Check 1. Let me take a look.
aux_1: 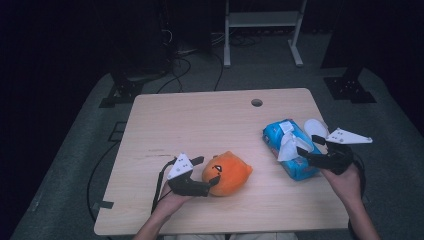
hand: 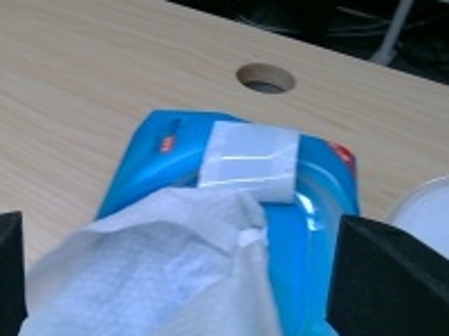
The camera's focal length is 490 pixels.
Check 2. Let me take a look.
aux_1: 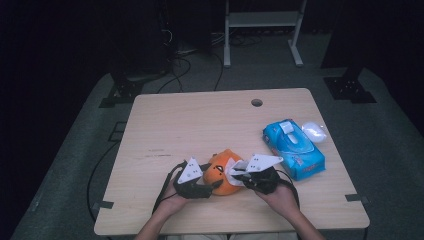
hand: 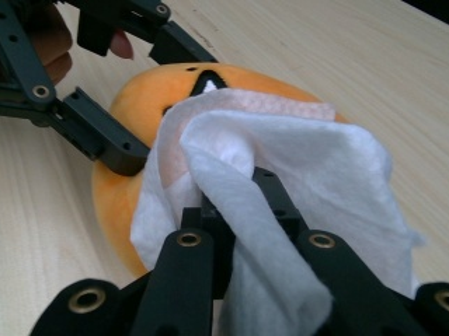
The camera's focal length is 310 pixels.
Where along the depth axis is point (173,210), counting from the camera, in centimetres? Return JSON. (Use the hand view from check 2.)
{"result_cm": 10}

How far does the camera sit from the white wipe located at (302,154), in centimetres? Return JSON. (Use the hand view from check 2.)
{"result_cm": 11}

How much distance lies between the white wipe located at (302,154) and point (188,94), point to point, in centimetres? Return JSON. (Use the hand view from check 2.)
{"result_cm": 5}

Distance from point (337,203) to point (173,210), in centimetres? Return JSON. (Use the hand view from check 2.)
{"result_cm": 6}

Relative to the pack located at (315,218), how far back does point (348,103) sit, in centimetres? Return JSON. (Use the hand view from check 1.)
{"result_cm": 23}

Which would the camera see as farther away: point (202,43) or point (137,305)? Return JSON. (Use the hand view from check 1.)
{"result": "point (202,43)"}

